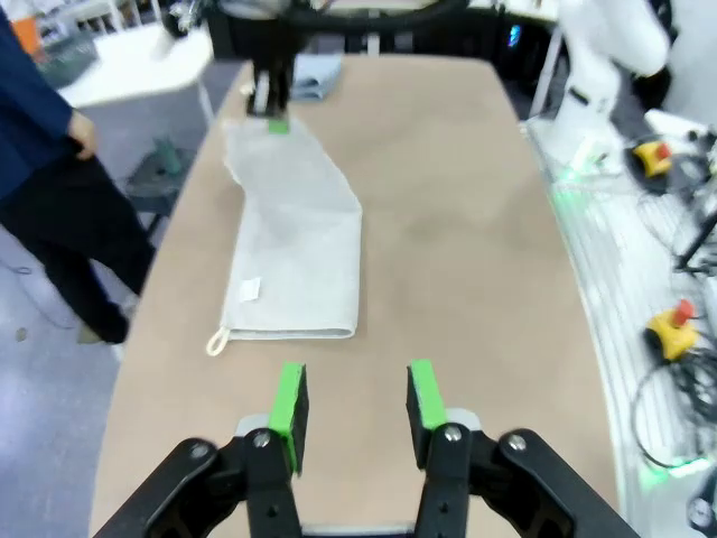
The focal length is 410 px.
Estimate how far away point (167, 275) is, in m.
0.525
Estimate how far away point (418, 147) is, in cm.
66.8
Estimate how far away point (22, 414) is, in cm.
121.9
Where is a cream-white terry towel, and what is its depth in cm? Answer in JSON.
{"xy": [292, 288], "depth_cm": 50.7}
